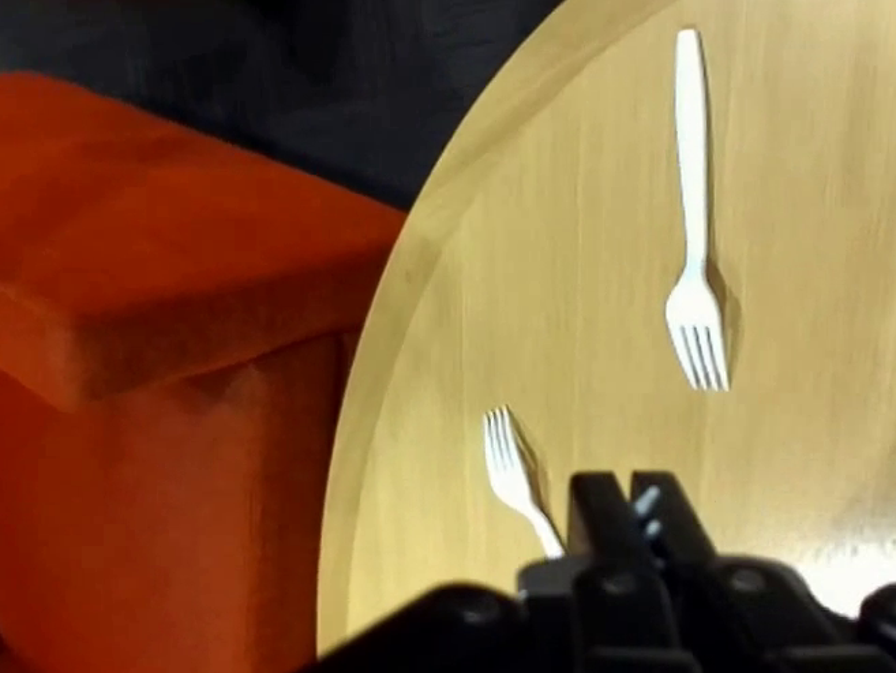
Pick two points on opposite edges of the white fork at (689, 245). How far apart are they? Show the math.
Actual size ≈ 14.4 cm
Endpoints: (675, 67), (701, 389)
Size in the image = √((701 - 675)² + (389 - 67)²) = 323 px
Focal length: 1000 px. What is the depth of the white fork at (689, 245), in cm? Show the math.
Distance from the camera = focal length × actual size / size in the image = 1000 × 14.4 / 323 = 44.6 cm
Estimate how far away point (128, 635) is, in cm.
118.2
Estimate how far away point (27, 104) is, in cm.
128.0
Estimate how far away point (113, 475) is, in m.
1.085
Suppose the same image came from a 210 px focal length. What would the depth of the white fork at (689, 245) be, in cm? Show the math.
Distance from the camera = focal length × actual size / size in the image = 210 × 14.4 / 323 = 9.4 cm
